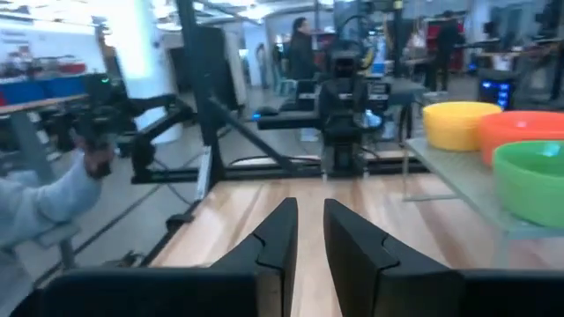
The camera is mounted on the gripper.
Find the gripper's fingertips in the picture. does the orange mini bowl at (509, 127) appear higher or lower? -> higher
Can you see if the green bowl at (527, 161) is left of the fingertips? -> no
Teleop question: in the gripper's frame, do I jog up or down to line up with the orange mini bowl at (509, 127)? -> down
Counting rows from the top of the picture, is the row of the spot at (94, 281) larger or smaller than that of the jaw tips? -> larger
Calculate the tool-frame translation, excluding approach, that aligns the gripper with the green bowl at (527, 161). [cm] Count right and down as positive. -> (27.9, 6.2)
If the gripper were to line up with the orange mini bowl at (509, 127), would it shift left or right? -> right
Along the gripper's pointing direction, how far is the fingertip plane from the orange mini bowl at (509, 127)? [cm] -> 30.6
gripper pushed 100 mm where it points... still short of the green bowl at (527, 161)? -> yes
